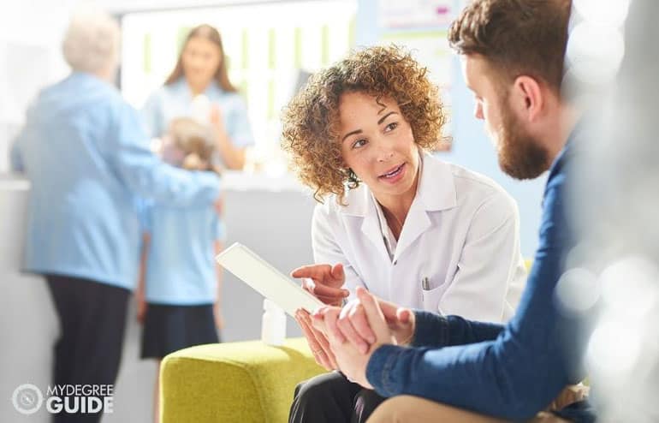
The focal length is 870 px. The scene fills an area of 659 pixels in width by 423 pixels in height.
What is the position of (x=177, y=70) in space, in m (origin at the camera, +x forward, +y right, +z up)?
(3.12, -0.54, 0.50)

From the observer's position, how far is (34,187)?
274 centimetres

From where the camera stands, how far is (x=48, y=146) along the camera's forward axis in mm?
2703

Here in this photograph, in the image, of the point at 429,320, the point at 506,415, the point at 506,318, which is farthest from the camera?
the point at 506,318

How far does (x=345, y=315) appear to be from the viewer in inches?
42.5

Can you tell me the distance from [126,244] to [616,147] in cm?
211

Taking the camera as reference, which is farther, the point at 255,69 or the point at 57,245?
the point at 255,69

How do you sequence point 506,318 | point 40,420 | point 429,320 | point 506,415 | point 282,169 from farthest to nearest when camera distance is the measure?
1. point 282,169
2. point 40,420
3. point 506,318
4. point 429,320
5. point 506,415

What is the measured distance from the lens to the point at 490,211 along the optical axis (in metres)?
1.50

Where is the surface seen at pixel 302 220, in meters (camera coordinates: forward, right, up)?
(3.03, -0.09, -0.03)

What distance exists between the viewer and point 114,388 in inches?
109

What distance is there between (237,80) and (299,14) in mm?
350

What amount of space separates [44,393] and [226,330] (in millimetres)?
632

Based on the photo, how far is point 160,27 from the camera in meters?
3.42

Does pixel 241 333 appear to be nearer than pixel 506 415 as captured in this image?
No

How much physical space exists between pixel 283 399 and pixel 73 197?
1349 mm

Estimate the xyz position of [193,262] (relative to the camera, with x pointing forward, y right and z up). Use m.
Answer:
(2.89, -0.45, -0.17)

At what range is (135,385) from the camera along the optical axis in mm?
2852

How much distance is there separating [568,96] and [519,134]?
0.09 metres

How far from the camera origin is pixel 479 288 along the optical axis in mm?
1448

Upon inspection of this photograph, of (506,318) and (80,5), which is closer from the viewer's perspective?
(506,318)

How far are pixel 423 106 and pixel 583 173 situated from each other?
2.69ft

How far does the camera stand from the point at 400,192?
1.59 metres
